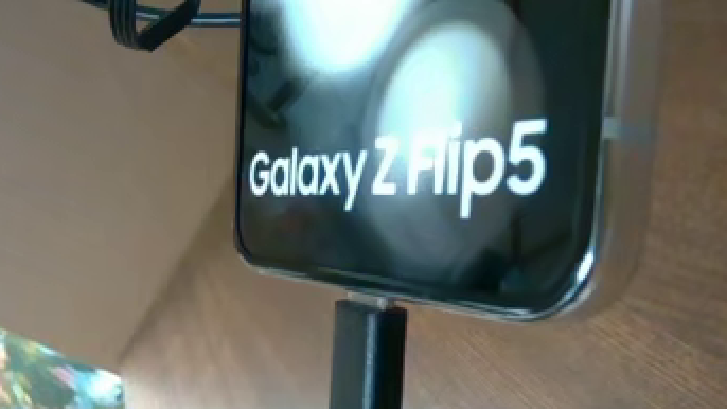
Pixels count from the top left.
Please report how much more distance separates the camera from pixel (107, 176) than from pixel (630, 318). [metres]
0.499
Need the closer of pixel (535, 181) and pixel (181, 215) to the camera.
pixel (535, 181)
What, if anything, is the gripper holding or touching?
No gripper is clearly visible in the photo, so this cannot be determined.
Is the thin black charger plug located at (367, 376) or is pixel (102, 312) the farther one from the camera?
pixel (102, 312)
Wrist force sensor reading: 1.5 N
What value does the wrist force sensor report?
1.5 N
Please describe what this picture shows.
The picture shows the lower part of a dark, glossy phone displaying the words "Galaxy Z Flip5", with a black cable connector at its bottom edge, above a brown wood-grain surface.
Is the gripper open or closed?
This cannot be determined, as the gripper's jaws are not clearly in view.
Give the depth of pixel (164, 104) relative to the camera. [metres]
0.803
